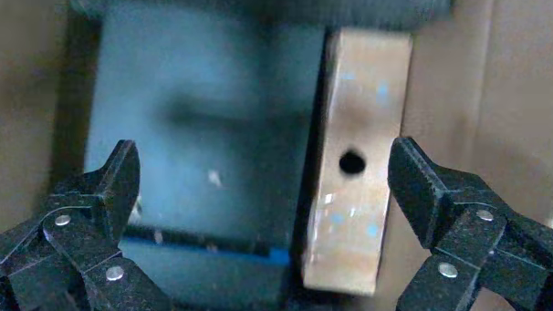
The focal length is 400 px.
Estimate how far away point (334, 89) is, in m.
0.278
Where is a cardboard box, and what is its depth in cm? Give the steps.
Position in the image: (356, 206)
Endpoints: (331, 291), (372, 32)
Size in pixels = sqrt((372 - 331)^2 + (291 - 32)^2) = 262 px
Real size: about 18.7 cm
Depth = focal length * real size / size in pixels = 400 * 18.7 / 262 = 28.5 cm
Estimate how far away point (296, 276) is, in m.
0.299
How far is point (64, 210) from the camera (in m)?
0.105
